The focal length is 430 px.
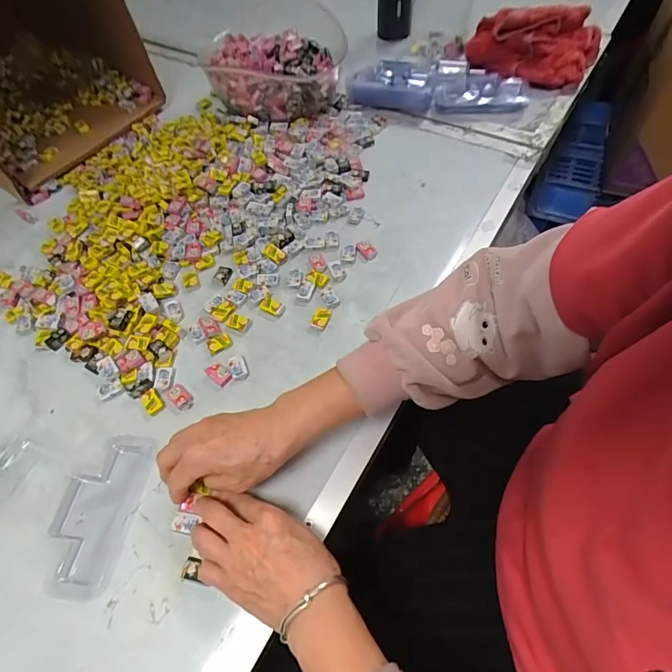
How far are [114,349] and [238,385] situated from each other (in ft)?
0.486

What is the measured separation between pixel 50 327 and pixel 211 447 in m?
0.302

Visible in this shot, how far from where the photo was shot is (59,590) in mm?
370

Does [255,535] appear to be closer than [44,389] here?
Yes

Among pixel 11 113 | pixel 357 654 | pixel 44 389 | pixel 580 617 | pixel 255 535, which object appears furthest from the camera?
pixel 11 113

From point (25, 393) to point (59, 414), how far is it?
55 mm

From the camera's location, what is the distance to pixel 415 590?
42.1 cm

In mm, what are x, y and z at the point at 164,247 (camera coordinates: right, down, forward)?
(-219, -113, 546)

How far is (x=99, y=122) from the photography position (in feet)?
2.335

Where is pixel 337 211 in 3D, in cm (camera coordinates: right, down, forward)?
(0.1, -17.0, 58.2)

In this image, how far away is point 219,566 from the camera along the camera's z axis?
1.102 ft

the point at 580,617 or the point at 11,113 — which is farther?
the point at 11,113

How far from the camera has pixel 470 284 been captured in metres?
0.338

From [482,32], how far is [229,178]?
0.504 m

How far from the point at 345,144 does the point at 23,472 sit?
58.2cm

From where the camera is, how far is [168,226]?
22.08 inches

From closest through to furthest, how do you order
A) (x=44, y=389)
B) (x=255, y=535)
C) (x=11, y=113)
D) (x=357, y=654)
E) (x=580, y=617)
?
1. (x=580, y=617)
2. (x=357, y=654)
3. (x=255, y=535)
4. (x=44, y=389)
5. (x=11, y=113)

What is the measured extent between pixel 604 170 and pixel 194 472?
3.148ft

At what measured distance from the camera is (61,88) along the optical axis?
77.2cm

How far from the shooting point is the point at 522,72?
67.6 cm

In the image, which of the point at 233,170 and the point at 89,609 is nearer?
the point at 89,609

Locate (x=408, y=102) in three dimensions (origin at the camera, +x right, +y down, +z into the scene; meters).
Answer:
(0.115, -0.368, 0.675)

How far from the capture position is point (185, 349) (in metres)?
0.490
